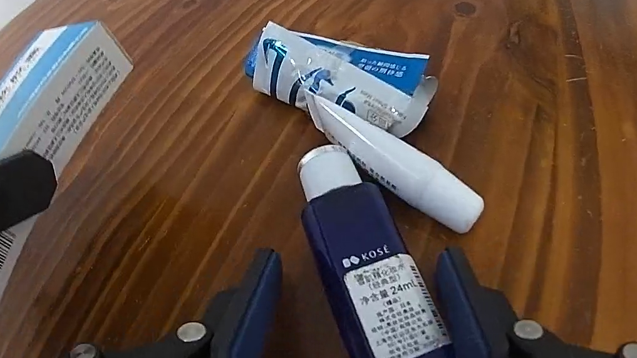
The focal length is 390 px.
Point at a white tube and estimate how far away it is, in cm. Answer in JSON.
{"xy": [403, 170], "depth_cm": 13.3}
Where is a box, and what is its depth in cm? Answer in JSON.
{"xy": [46, 101], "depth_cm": 9.0}
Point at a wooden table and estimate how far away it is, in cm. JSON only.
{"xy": [616, 107], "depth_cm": 17.8}
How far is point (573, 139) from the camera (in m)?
0.165
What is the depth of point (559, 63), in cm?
20.2
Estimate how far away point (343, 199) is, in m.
0.123
